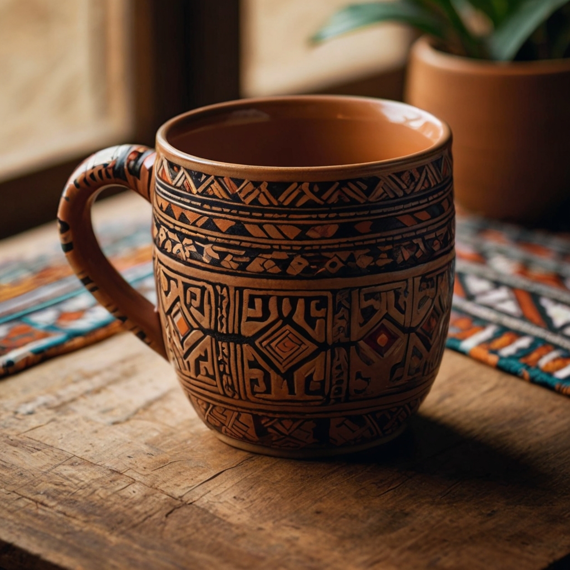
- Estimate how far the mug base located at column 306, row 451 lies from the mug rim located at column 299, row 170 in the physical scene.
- 9.8 centimetres.
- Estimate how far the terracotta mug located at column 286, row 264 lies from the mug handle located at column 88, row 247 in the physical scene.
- 8.2 centimetres.
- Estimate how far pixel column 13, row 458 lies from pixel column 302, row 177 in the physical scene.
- 13.8 centimetres.
